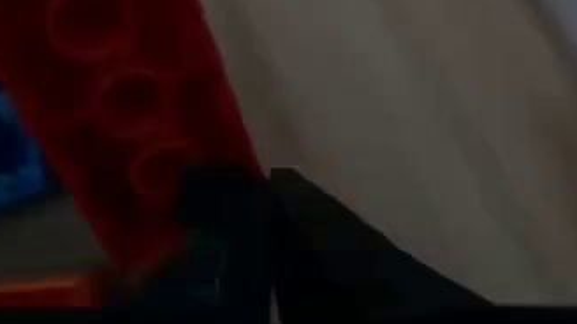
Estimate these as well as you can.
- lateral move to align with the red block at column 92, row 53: 2.8 cm to the left
